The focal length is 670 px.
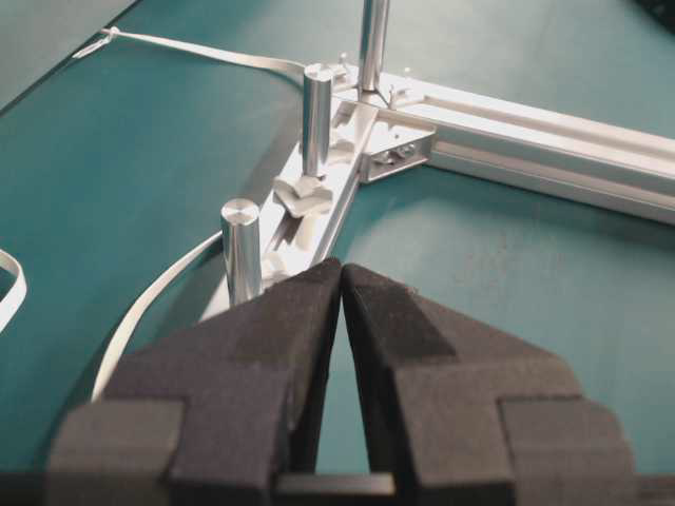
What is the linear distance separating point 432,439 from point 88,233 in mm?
256

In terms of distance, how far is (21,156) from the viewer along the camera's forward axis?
0.344m

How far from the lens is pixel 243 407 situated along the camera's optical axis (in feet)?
0.292

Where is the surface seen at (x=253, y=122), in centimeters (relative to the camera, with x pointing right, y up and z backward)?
(-4.0, 7.0, -37.2)

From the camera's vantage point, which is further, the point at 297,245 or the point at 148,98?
the point at 148,98

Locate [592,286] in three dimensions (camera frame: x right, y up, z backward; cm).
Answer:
(12.2, -1.7, -30.6)

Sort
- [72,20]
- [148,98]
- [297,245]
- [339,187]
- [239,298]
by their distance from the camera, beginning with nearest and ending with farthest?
[239,298] → [297,245] → [339,187] → [148,98] → [72,20]

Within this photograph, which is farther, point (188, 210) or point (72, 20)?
point (72, 20)

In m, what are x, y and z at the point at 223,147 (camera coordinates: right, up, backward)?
(-0.054, 0.054, -0.357)

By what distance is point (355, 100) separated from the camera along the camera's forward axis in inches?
13.70

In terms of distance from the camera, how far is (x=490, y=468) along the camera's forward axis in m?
0.081

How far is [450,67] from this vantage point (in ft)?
1.380

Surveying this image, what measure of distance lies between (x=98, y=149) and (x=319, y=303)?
262 mm

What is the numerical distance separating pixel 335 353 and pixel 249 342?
17.5 centimetres

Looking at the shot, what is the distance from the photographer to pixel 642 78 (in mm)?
425

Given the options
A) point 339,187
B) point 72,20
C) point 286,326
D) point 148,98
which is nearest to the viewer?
point 286,326

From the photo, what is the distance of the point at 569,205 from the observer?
1.117 feet

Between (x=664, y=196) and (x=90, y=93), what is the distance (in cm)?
31.2

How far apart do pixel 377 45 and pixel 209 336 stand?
0.259 metres

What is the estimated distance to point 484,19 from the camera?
1.521 ft

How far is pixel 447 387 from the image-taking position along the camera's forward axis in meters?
0.090

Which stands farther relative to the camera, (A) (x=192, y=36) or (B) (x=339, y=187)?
(A) (x=192, y=36)

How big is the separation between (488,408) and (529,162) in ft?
0.892
